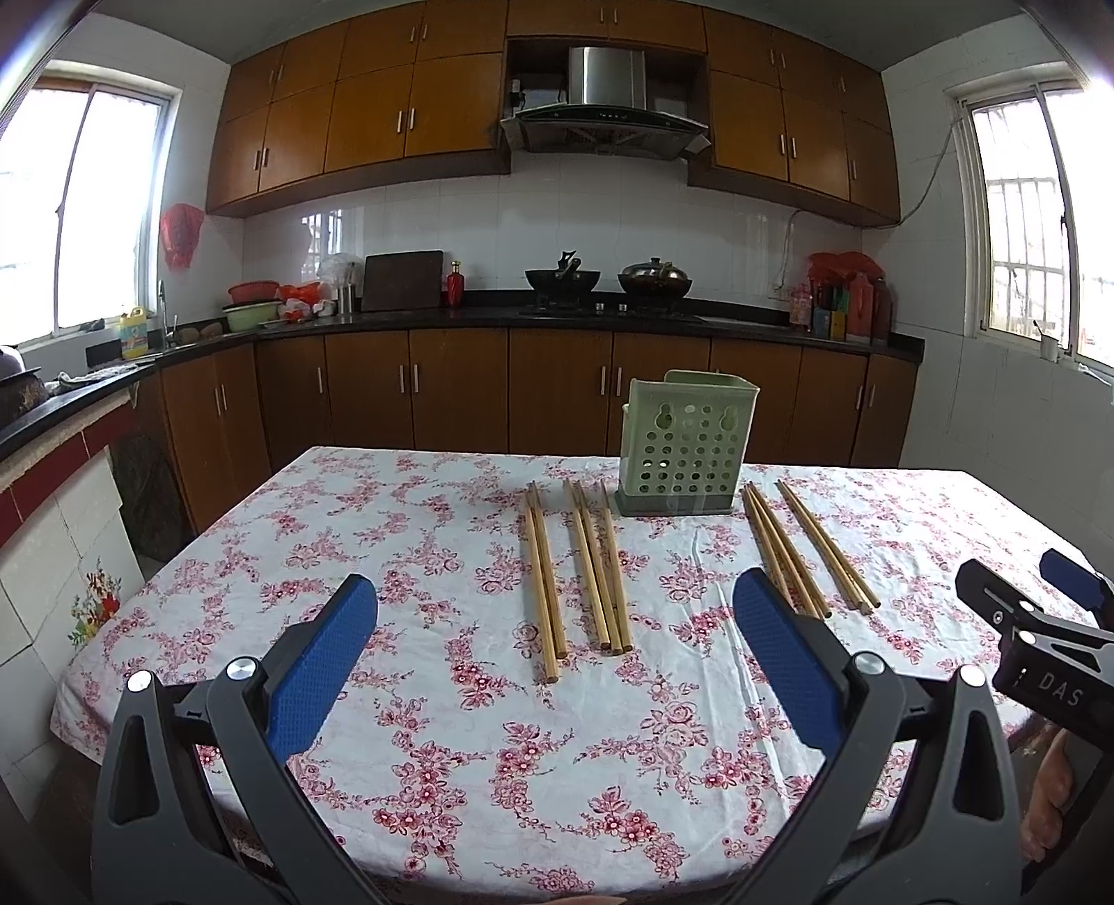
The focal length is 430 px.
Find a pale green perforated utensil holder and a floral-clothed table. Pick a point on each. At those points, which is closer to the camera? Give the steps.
Pale green perforated utensil holder: pixel (683, 446), depth: about 40.9 cm
Floral-clothed table: pixel (418, 557), depth: about 34.9 cm
Depths: 34.9 < 40.9
Closer to the camera: floral-clothed table
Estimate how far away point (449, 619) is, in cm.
28.1
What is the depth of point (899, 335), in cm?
159.4
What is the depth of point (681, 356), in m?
1.513
